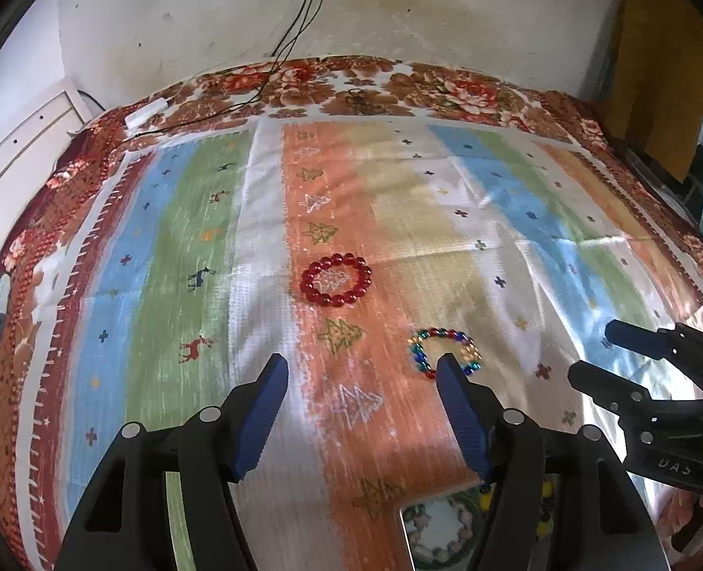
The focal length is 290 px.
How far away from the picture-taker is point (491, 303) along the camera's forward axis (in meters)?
0.286

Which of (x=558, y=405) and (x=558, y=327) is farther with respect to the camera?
(x=558, y=327)

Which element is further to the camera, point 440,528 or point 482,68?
point 482,68

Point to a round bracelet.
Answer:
[336,280]

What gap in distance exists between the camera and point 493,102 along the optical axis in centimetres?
68.3

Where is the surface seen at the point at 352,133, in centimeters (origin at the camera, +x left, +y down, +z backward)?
(-0.1, -29.5, -51.0)

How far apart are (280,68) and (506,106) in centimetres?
70.6

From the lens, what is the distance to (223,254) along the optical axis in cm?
31.4

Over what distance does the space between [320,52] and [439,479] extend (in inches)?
40.33

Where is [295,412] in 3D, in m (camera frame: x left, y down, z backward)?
(0.045, 0.101, -0.214)

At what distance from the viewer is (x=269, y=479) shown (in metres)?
0.177

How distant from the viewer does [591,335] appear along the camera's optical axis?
0.264m

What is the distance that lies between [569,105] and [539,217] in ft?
2.707

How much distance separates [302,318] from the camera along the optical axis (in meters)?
0.271

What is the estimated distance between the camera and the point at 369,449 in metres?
0.199

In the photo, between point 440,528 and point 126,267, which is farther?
point 126,267

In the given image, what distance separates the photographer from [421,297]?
29.2 cm

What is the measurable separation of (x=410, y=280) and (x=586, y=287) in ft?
0.851
